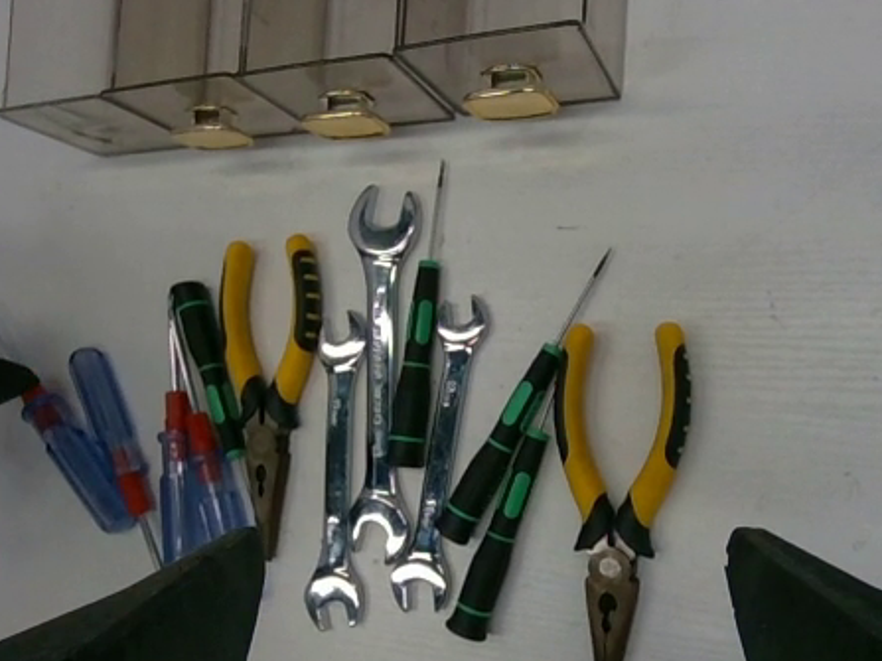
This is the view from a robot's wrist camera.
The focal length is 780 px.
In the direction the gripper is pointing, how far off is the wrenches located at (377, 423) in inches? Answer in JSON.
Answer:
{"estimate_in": 6.8}
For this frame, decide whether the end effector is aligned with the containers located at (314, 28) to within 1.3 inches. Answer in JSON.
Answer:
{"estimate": false}
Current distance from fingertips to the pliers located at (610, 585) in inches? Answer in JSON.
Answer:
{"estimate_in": 7.5}
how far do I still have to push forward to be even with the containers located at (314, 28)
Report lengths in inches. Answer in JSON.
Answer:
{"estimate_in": 10.7}
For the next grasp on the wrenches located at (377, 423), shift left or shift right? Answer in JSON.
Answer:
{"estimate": "left"}
